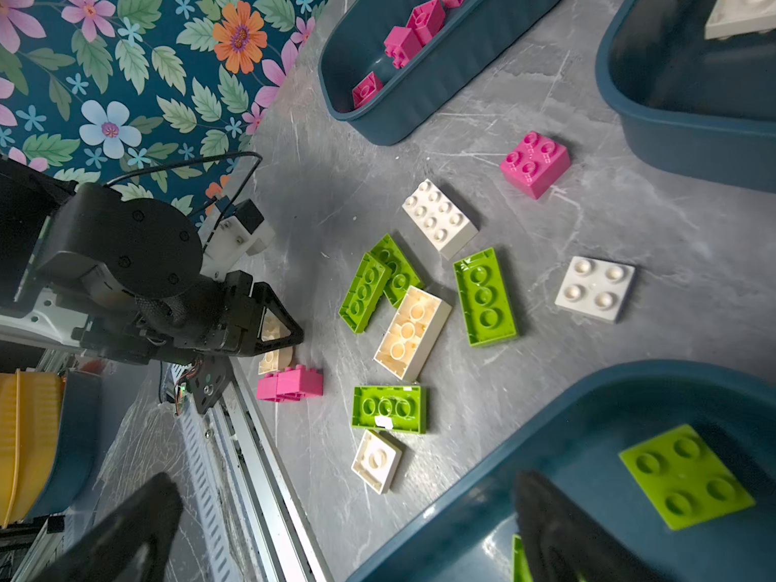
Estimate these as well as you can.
Operator: If a detector's box slid from the square green brick at [687, 483] onto the magenta square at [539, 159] by mistake, did it slide left or right?
Robot: left
Operator: If the square green brick at [687, 483] and the magenta square swapped places, on which side of the magenta square would the square green brick at [687, 483] then be in the image, right or left?
Robot: left
Operator: Scanning the photo bottom row first and moving up, which gets encountered later, the magenta square or the square green brick at [687, 483]?
Robot: the magenta square
Operator: In a NumPy image array indexed as img[row, col] with row 0 at the top, is the row index of the square green brick at [687, 483] larger than that of the magenta square?
Robot: yes
